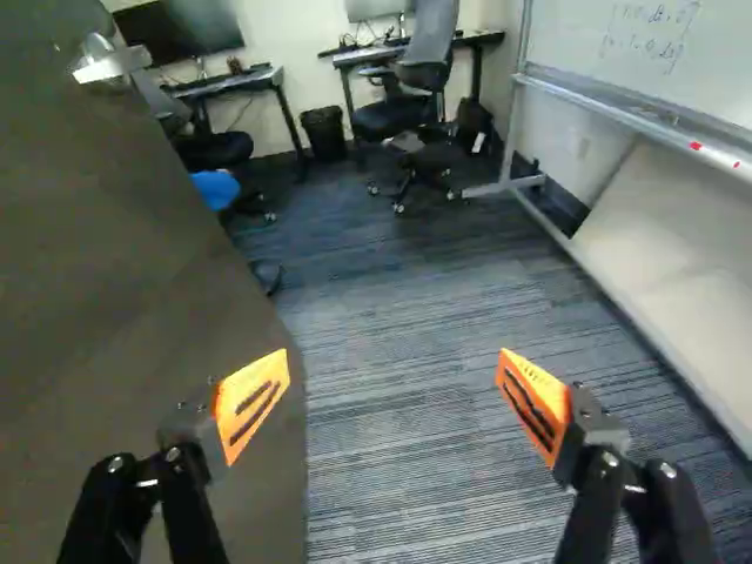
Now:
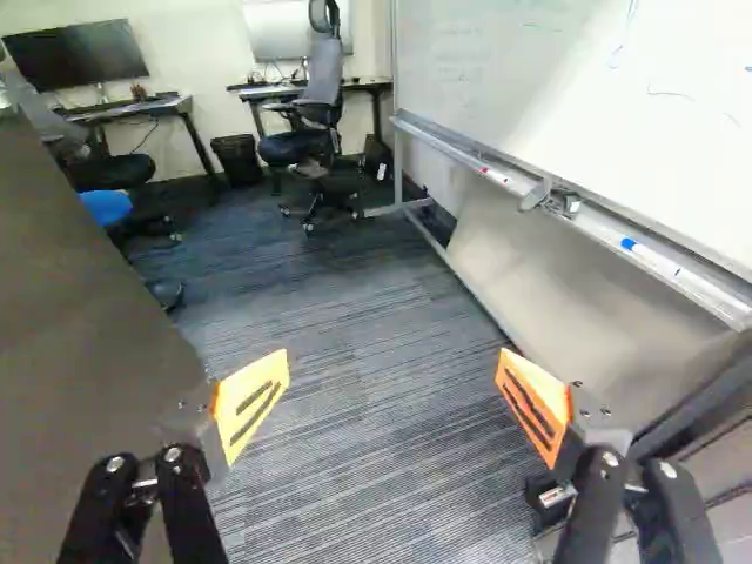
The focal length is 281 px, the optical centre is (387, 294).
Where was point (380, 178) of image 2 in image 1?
[475, 150]
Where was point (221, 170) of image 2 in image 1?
[308, 146]
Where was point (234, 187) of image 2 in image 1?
[320, 163]
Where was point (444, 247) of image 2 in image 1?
[569, 238]
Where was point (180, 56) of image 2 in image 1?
[274, 23]
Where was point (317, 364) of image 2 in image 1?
[419, 372]
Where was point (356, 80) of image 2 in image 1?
[460, 33]
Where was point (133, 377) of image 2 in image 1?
hidden
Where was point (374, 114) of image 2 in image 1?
[473, 73]
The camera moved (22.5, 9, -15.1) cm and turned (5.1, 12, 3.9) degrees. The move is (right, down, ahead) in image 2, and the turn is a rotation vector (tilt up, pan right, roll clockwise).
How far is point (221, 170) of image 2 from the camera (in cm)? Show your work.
Same point in image 1: (308, 146)
Lens distortion: small
Without the rotation = (308, 146) rotated by (-5.1, -12, -3.9) degrees = (235, 173)
Shift in x = 235 − 221 = 14 px
Pixels from centre = 235 − 387 = -152 px
Depth = (focal length × move right − pixels from centre × move ahead) / shift = (281 × 22.5 − (-152) × (-15.1)) / 14 = (6322.5 − 2295.2) / 14 = 4027.3 / 14 = 287.7 cm
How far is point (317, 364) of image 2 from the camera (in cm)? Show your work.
Same point in image 1: (419, 372)
Lens distortion: small
Without the rotation = (419, 372) rotated by (-5.1, -12, -3.9) degrees = (366, 399)
Shift in x = 366 − 317 = 49 px
Pixels from centre = 366 − 387 = -21 px
Depth = (focal length × move right − pixels from centre × move ahead) / shift = (281 × 22.5 − (-21) × (-15.1)) / 49 = (6322.5 − 317.1) / 49 = 6005.4 / 49 = 122.6 cm
